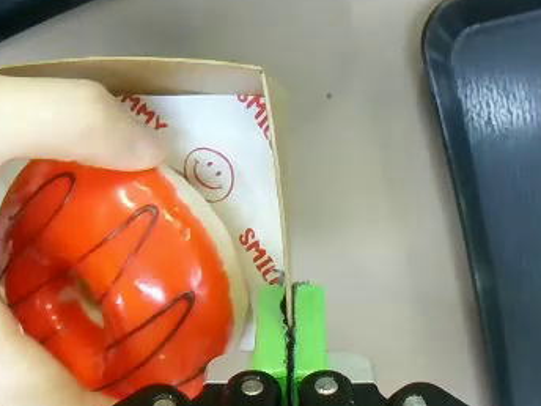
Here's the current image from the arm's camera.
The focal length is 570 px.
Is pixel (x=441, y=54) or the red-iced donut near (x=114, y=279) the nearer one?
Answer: The red-iced donut near (x=114, y=279).
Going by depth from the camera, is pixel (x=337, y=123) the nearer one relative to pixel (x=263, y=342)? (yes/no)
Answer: No.
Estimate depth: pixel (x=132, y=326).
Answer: About 0.164 m.
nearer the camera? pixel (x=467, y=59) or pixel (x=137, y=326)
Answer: Pixel (x=137, y=326).
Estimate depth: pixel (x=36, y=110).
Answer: About 0.140 m.
